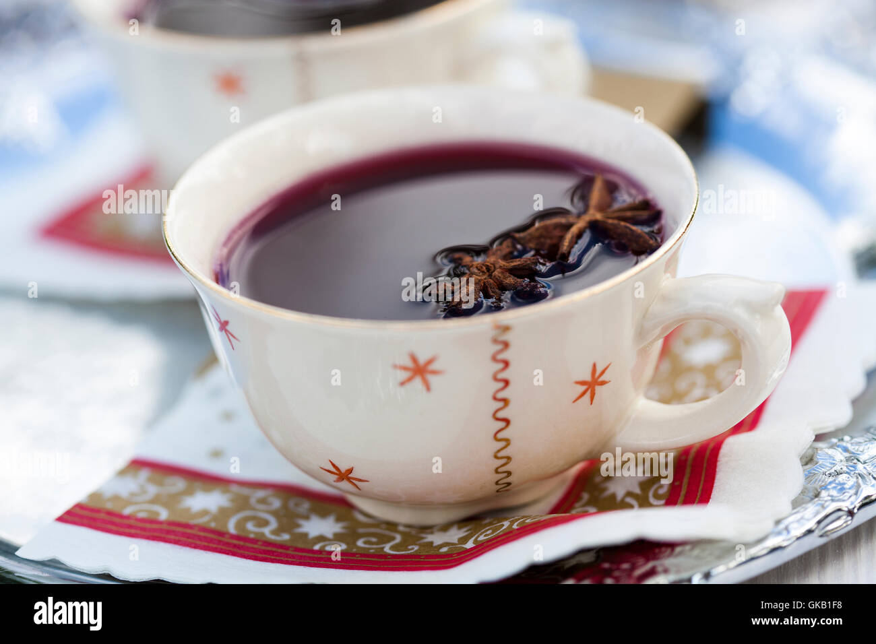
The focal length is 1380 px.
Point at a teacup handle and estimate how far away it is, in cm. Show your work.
Pixel: (756, 364)
Opposite edges: (654, 451), (758, 280)
Apparent size = √((758 - 654)² + (451 - 280)²) = 200 px
Actual size ≈ 3.6 cm
Distance = focal length × actual size / apparent size = 1380 × 3.6 / 200 = 24.8 cm
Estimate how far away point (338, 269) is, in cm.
28.0
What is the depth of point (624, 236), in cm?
27.5
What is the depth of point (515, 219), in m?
0.29
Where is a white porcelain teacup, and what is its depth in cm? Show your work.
Pixel: (475, 353)
Opposite edges: (177, 261), (781, 370)
Apparent size = √((781 - 177)² + (370 - 261)²) = 614 px
Actual size ≈ 11.4 cm
Distance = focal length × actual size / apparent size = 1380 × 11.4 / 614 = 25.6 cm
